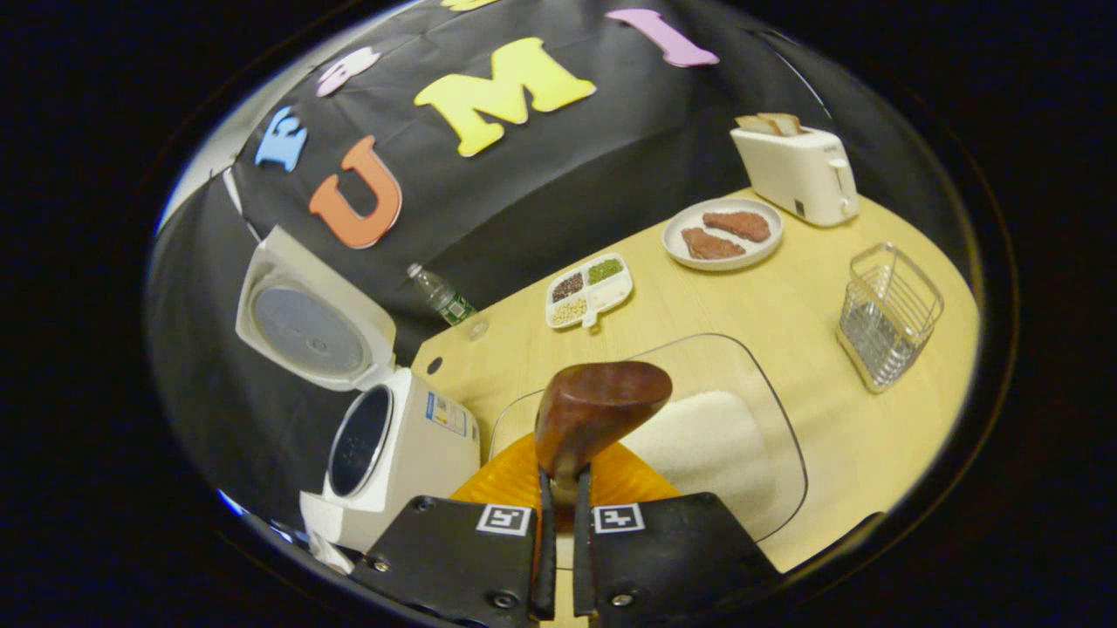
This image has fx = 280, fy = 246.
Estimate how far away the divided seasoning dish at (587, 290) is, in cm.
51.2
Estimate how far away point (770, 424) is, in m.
0.184
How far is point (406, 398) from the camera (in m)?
0.250
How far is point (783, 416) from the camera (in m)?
0.181
